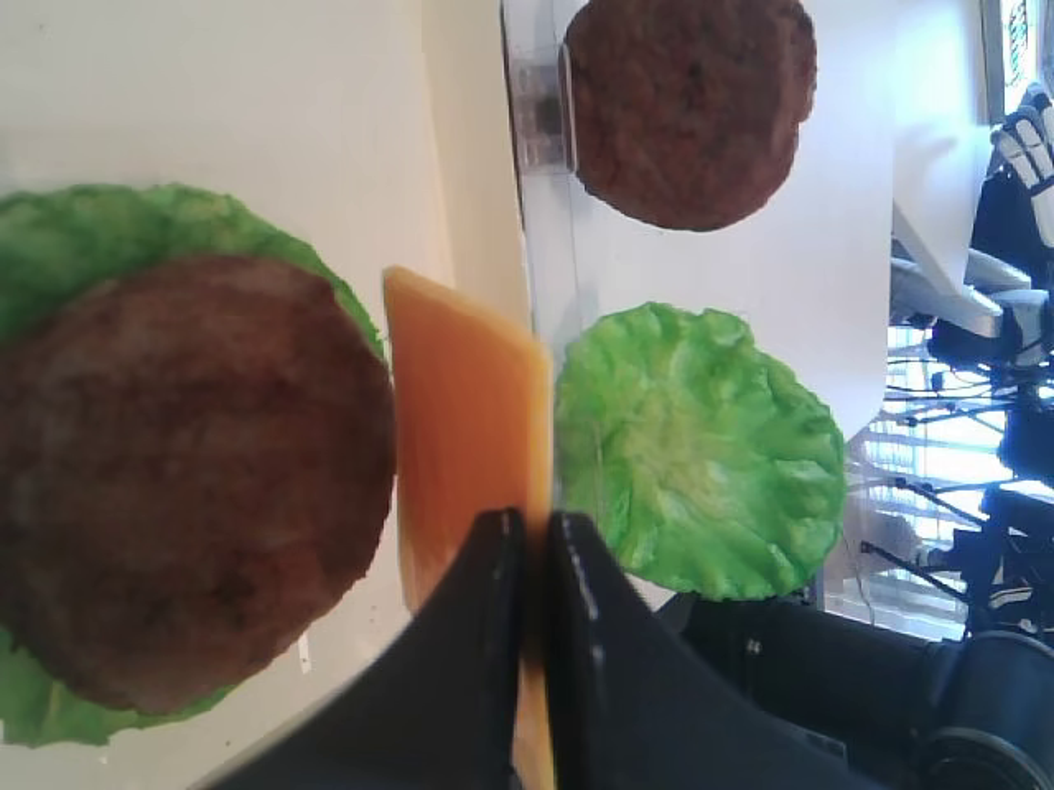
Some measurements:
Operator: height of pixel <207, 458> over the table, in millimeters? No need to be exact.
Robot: 40 mm
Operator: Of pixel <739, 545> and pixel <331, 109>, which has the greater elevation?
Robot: pixel <739, 545>
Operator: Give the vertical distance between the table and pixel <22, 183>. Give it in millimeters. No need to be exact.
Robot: 0 mm
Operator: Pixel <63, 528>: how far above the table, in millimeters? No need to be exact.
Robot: 40 mm
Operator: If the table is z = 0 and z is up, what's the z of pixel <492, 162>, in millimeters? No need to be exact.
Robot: 18 mm
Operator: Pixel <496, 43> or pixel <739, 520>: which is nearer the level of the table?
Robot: pixel <496, 43>
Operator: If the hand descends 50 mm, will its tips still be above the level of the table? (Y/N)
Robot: Y
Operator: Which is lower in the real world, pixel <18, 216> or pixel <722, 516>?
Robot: pixel <18, 216>
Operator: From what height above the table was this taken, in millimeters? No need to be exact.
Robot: 187 mm
